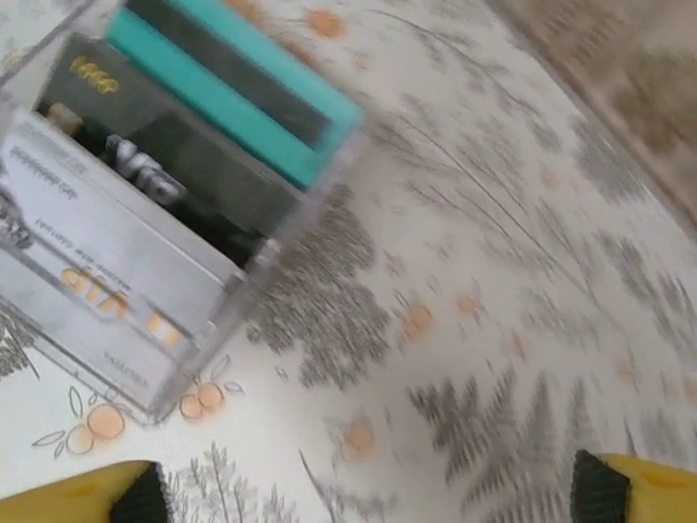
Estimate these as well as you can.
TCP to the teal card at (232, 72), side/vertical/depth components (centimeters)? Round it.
left by 4 cm, up by 5 cm, forward by 13 cm
